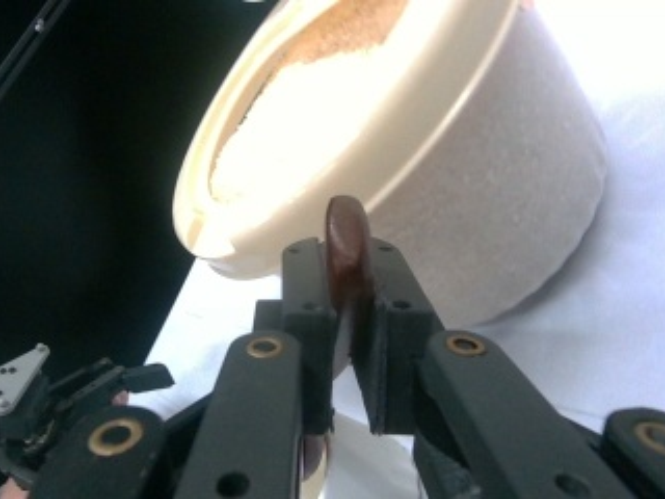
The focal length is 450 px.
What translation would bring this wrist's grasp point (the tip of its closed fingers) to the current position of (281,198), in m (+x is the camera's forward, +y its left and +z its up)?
(0.039, 0.017, 0.024)

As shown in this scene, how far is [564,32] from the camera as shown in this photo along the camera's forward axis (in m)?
0.31

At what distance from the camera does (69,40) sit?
1.04 metres

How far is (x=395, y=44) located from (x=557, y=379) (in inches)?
6.34

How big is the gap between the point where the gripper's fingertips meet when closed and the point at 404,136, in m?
0.05

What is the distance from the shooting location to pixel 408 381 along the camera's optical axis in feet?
0.27

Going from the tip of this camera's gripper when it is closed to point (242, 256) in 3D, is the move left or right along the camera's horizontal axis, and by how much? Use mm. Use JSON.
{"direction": "left", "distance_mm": 34}

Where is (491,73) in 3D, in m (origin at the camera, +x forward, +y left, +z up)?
(0.153, -0.052, 0.058)

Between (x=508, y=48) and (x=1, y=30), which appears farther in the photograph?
(x=1, y=30)

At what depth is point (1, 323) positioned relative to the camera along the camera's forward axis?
3.099 feet

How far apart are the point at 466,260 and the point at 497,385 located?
12.9cm

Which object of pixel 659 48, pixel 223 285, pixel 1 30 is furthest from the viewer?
pixel 1 30

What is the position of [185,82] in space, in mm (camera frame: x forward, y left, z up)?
(1229, 410, 468)

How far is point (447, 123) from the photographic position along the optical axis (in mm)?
142

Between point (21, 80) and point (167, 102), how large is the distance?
0.34m

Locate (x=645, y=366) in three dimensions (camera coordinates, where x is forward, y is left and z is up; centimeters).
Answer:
(18.9, -12.4, -4.7)

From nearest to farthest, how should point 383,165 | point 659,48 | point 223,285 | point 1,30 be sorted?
1. point 383,165
2. point 659,48
3. point 223,285
4. point 1,30

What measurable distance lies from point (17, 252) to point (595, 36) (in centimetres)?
111.2

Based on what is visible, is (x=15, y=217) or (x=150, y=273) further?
(x=150, y=273)

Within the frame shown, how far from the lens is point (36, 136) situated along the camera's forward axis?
991 mm

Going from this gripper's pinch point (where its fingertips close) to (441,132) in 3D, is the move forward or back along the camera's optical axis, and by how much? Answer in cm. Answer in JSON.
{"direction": "forward", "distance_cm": 3.0}

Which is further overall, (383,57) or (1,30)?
(1,30)

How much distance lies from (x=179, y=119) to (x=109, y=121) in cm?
19.0

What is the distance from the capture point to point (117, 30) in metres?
1.12

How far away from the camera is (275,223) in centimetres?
15.5

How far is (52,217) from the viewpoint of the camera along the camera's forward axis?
1010 mm

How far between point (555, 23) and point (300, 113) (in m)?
0.20
